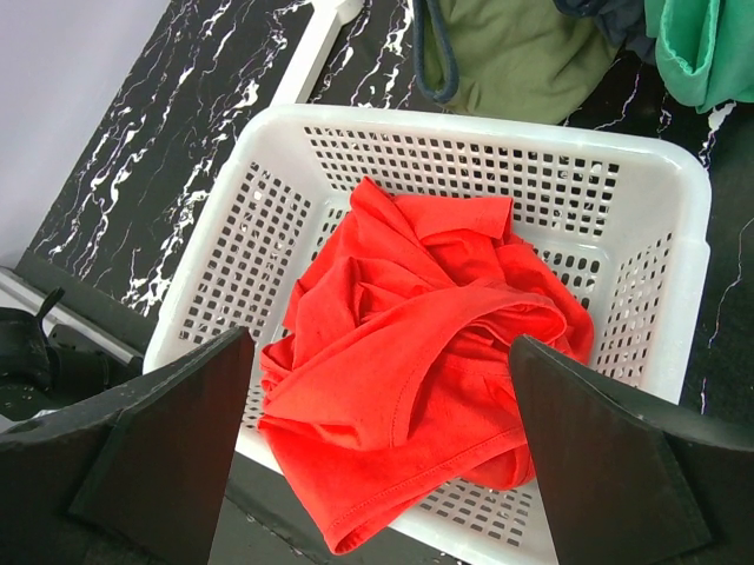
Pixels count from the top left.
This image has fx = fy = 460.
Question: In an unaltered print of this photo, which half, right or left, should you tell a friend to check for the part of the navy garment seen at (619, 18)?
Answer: right

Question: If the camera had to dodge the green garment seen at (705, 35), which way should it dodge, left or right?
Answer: left

